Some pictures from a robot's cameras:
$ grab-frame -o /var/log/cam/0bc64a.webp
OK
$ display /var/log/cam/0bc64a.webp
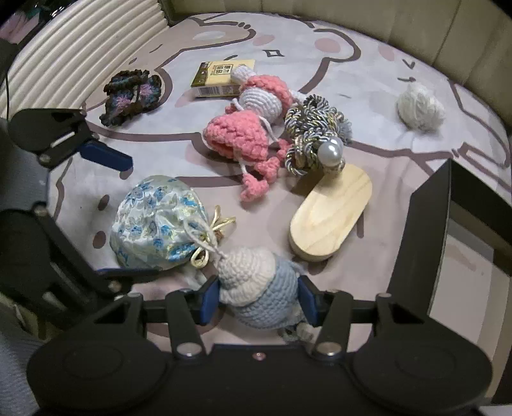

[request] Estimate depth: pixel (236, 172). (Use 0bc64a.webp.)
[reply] Roughly 223mm.
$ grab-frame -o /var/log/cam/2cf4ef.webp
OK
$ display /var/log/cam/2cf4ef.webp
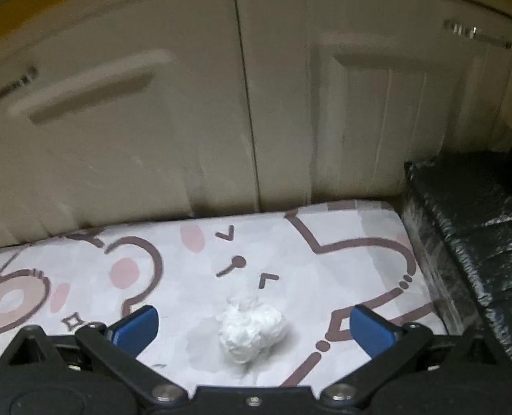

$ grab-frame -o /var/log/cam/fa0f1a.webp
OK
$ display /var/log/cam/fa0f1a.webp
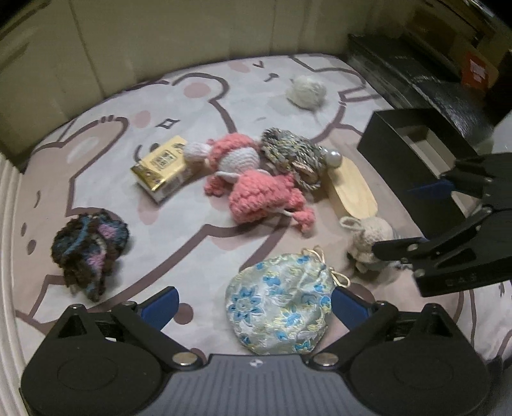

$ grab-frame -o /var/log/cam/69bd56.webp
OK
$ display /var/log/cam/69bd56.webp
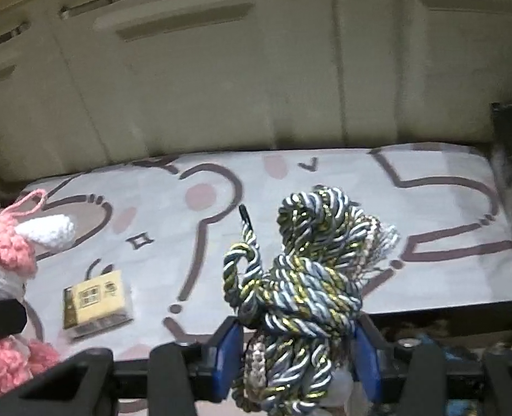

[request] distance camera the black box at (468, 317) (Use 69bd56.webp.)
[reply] Roughly 243mm.
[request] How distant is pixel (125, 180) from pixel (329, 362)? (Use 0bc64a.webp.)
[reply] Roughly 252mm.
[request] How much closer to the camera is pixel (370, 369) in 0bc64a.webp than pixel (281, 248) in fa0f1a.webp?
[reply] 191mm.
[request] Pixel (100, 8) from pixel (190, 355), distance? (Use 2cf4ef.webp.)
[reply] Roughly 338mm.
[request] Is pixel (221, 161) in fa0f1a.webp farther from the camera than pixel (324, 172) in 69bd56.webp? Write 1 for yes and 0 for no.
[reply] 0
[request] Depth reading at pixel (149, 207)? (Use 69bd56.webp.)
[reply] Roughly 461mm.
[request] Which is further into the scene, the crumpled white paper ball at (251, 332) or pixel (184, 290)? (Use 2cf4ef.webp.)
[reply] Pixel (184, 290).
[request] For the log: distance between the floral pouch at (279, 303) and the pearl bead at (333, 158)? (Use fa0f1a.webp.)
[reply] Roughly 155mm.
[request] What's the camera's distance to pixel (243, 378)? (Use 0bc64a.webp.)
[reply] Roughly 46mm.
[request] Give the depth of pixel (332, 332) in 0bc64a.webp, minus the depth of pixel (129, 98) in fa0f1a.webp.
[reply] -278mm.
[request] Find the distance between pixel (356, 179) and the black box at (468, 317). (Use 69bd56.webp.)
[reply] Roughly 231mm.
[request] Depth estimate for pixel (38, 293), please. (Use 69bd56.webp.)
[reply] Roughly 392mm.
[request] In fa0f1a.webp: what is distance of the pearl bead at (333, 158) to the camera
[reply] Roughly 231mm.
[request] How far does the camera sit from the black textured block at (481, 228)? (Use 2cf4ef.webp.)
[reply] Roughly 226mm.
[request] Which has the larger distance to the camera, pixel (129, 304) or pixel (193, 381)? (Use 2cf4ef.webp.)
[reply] Pixel (129, 304).
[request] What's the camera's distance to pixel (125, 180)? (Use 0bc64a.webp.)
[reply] Roughly 223mm.
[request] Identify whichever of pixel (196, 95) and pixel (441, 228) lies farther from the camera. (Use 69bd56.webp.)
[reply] Pixel (196, 95).
